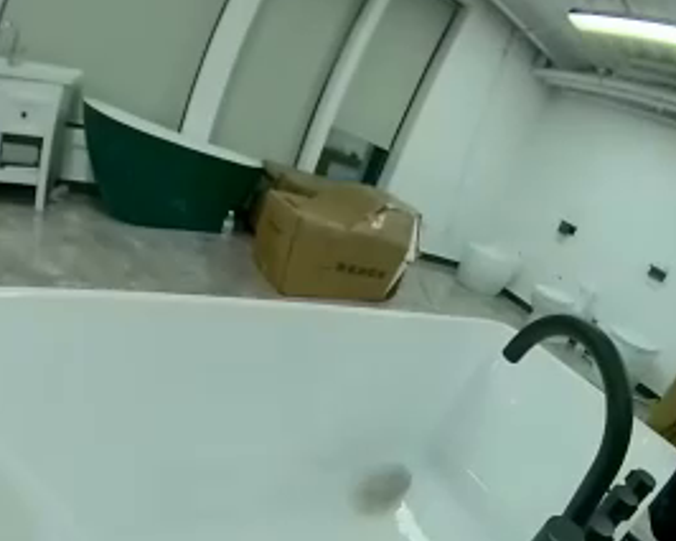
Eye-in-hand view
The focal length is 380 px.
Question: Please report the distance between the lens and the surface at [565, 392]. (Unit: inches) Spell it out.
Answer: Thirty-six inches

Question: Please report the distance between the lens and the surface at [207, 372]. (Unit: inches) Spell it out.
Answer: Thirty-one inches

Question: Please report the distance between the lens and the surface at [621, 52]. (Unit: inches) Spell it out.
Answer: One hundred eighteen inches

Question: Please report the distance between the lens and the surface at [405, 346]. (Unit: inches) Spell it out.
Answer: Thirty-nine inches

